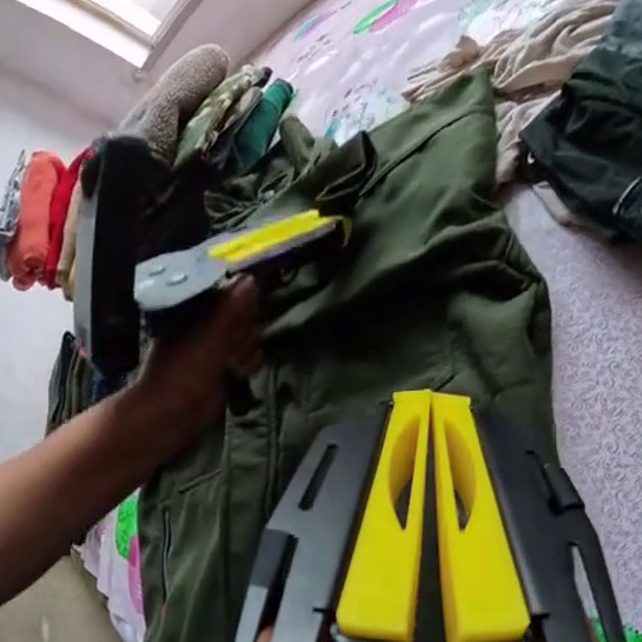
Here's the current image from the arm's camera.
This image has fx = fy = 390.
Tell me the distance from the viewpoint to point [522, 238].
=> 28.5 cm
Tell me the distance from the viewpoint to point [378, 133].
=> 42.0 cm
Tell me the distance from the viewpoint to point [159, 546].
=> 47.3 cm
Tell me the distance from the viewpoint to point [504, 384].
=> 20.5 cm
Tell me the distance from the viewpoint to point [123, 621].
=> 59.2 cm
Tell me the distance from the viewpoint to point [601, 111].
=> 21.3 cm
